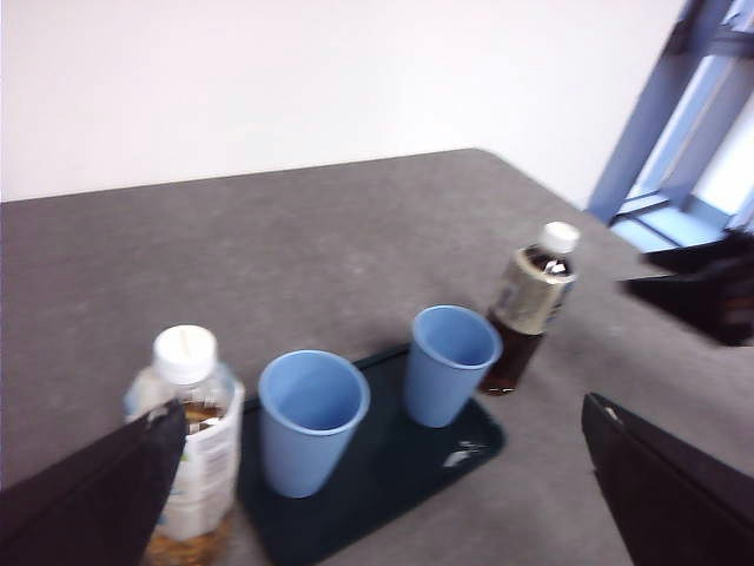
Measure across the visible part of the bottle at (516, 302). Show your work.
True size ≈ 5.6 cm
Edge pixels: (499, 293), (549, 321)
Size in the image = √((549 - 499)² + (321 - 293)²) = 57 px
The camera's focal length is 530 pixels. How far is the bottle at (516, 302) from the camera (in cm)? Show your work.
Depth = focal length · true size / size in the image = 530 · 5.6 / 57 = 52.1 cm
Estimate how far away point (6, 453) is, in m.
0.441
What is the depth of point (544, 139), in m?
1.413
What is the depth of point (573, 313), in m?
0.791
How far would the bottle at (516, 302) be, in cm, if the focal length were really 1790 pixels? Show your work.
Depth = focal length · true size / size in the image = 1790 · 5.6 / 57 = 175.9 cm
